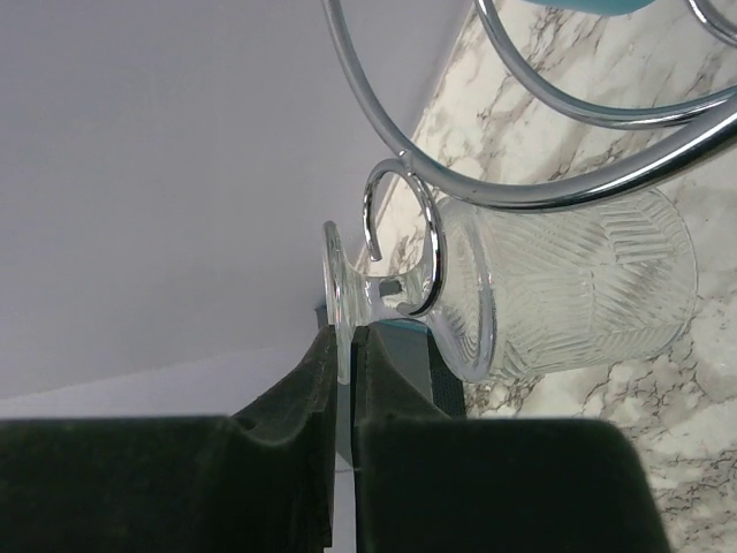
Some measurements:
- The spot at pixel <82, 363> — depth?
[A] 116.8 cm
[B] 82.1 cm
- B
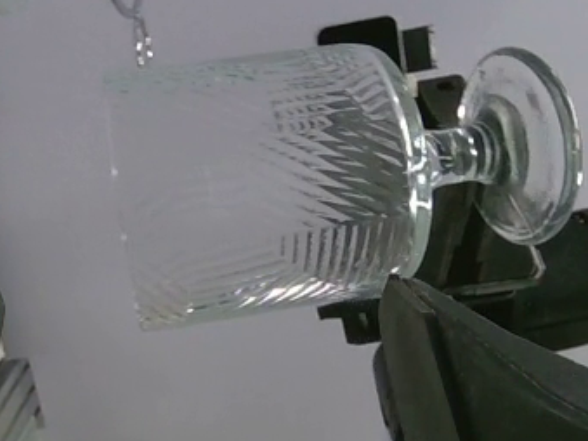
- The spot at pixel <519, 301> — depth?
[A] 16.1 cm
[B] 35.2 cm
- B
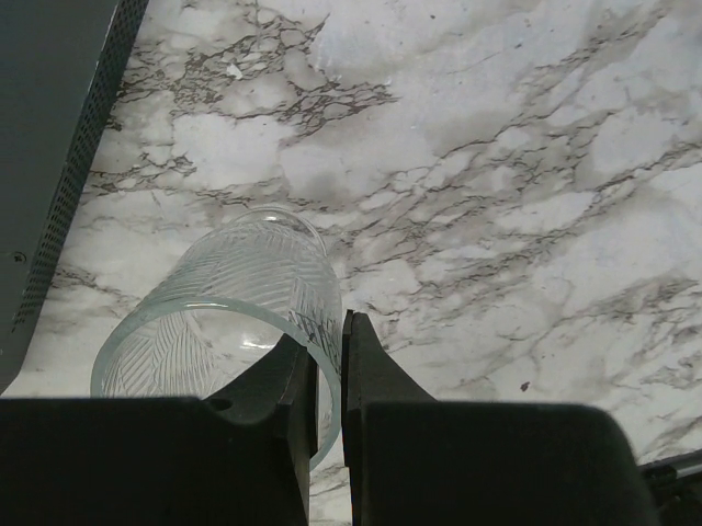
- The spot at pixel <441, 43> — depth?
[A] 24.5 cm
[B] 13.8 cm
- A
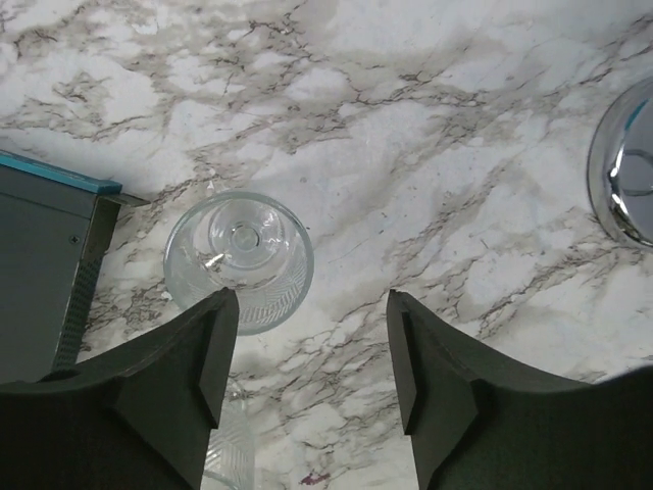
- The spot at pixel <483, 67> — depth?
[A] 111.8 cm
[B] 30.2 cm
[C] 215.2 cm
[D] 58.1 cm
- B
